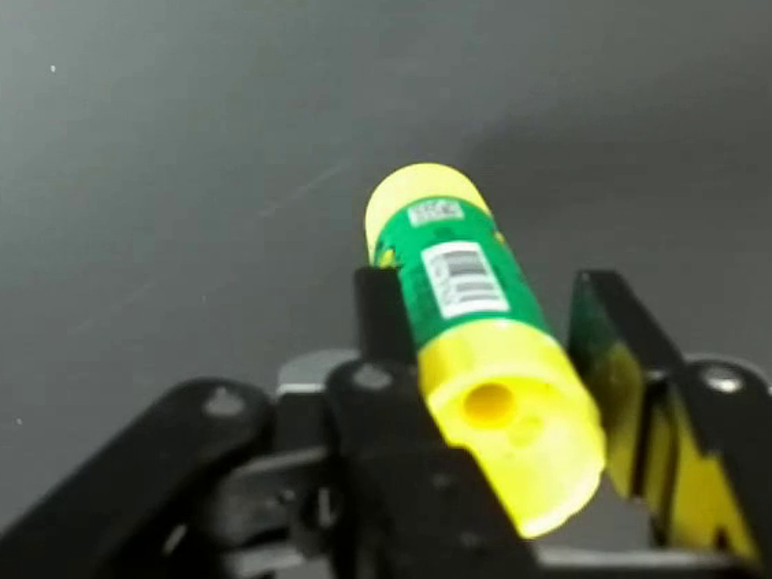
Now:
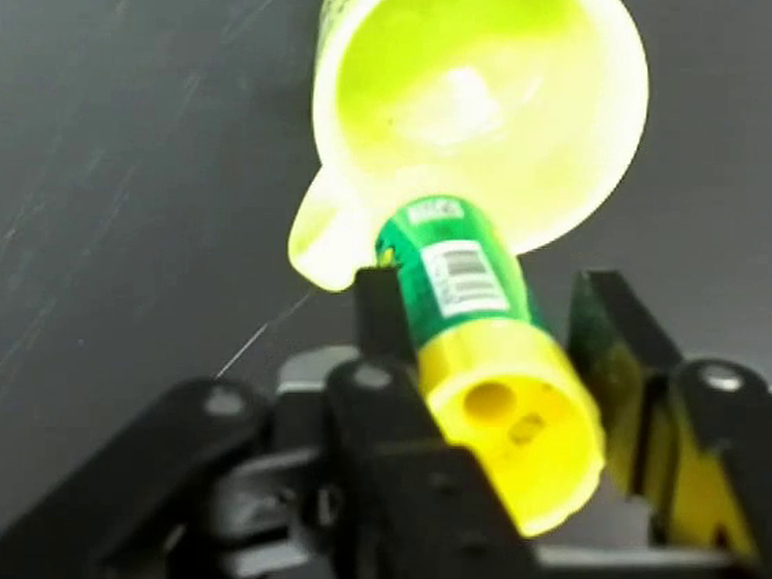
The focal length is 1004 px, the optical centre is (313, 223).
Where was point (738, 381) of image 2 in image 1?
on the gripper
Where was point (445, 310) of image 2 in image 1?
moved
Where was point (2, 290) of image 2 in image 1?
hidden
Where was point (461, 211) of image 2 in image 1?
moved
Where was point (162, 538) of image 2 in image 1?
on the gripper
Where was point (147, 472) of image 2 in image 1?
on the gripper
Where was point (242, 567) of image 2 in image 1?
on the gripper
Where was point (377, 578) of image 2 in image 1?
on the gripper
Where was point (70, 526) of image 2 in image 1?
on the gripper
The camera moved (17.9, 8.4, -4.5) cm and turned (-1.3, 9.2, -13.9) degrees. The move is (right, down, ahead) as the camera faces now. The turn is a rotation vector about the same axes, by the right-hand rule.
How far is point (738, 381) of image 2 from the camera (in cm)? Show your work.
Match in image 1: it moves with the camera, so can't triangulate
Depth ≈ 12.7 cm
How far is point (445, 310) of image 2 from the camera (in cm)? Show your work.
Match in image 1: it moved, so can't triangulate
Depth ≈ 16.0 cm
